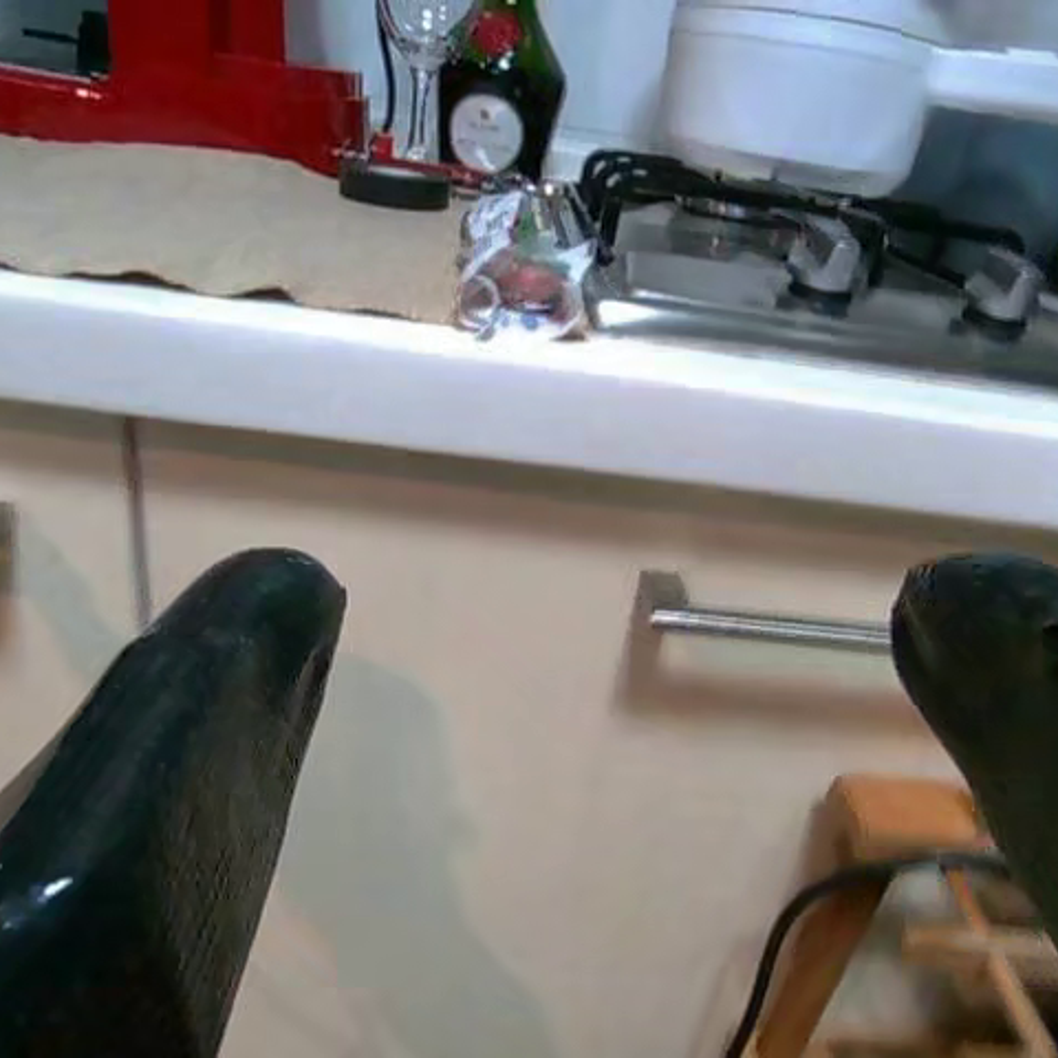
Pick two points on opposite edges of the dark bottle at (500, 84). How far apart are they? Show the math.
Physical span ~ 8.9 cm
Endpoints: (442, 75), (562, 94)
Apparent span = sqrt((562 - 442)**2 + (94 - 75)**2) = 121 px
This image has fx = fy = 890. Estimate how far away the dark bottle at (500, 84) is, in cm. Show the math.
Depth = focal length * physical span / apparent span = 890 * 8.9 / 121 = 65.5 cm
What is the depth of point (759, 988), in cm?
41.4
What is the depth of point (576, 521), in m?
0.314
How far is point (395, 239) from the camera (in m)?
0.416
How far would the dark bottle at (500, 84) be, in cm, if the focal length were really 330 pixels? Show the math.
Depth = focal length * physical span / apparent span = 330 * 8.9 / 121 = 24.3 cm
